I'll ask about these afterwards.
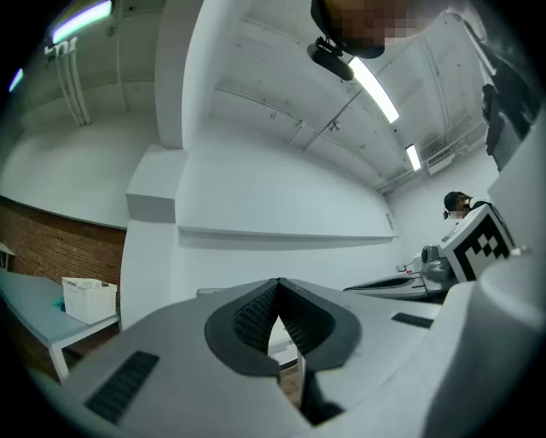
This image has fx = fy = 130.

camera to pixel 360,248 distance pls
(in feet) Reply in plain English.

The depth of pixel 360,248 is 6.9 feet.

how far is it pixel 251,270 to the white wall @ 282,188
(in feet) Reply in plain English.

A string stretched from pixel 251,270 to the white wall @ 282,188 would measure 3.2 feet.

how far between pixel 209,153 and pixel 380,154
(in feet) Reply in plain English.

Pixel 209,153 and pixel 380,154 are 10.7 feet apart.

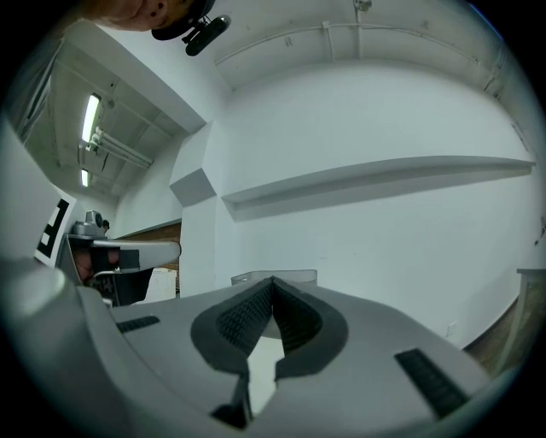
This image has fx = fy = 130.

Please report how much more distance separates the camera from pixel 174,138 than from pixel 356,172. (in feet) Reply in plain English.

Seen from the camera, pixel 174,138 lies further off than pixel 356,172 by about 3.3 feet.

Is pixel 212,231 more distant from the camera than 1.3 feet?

Yes

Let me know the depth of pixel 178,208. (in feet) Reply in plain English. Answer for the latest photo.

From the lens, pixel 178,208 is about 3.5 feet away.

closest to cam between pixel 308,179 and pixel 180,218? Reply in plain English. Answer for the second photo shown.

Of pixel 308,179 and pixel 180,218, the lower depth value goes to pixel 308,179.

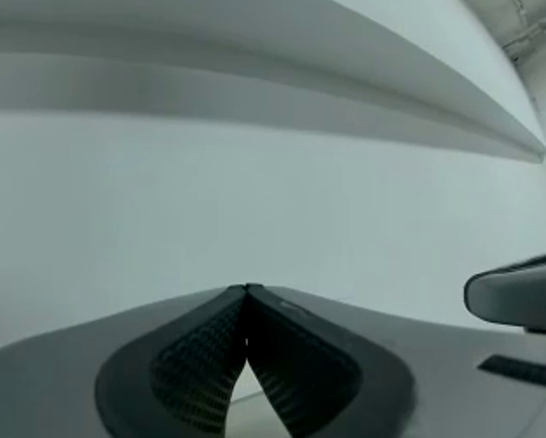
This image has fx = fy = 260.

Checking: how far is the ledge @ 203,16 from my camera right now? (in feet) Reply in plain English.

The picture puts the ledge @ 203,16 at a depth of 1.0 feet.

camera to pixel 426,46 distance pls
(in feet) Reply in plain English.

Pixel 426,46 is at a depth of 1.5 feet.

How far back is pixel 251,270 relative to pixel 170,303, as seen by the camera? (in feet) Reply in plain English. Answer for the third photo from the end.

Relative to pixel 170,303, pixel 251,270 is further back by 1.7 feet.

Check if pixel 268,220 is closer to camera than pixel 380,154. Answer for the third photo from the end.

Yes

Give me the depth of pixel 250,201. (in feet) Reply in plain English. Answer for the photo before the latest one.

Pixel 250,201 appears at a camera distance of 3.0 feet.

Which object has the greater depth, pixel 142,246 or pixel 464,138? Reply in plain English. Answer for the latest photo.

Checking pixel 142,246 against pixel 464,138, the farther from the camera turns out to be pixel 464,138.

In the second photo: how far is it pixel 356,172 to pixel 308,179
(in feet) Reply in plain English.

The distance from pixel 356,172 to pixel 308,179 is 0.9 feet.

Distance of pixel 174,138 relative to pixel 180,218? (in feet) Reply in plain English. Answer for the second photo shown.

The segment joining pixel 180,218 and pixel 174,138 has a length of 5.4 feet.

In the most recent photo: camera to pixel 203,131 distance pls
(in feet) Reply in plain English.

Pixel 203,131 has a depth from the camera of 1.1 feet.

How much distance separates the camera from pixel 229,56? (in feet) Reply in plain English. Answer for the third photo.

In camera coordinates, pixel 229,56 has a depth of 1.2 feet.

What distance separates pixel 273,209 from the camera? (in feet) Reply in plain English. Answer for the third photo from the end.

The estimated depth of pixel 273,209 from the camera is 4.4 feet.

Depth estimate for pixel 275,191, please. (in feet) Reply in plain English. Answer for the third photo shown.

Pixel 275,191 sits 1.3 feet from the camera.

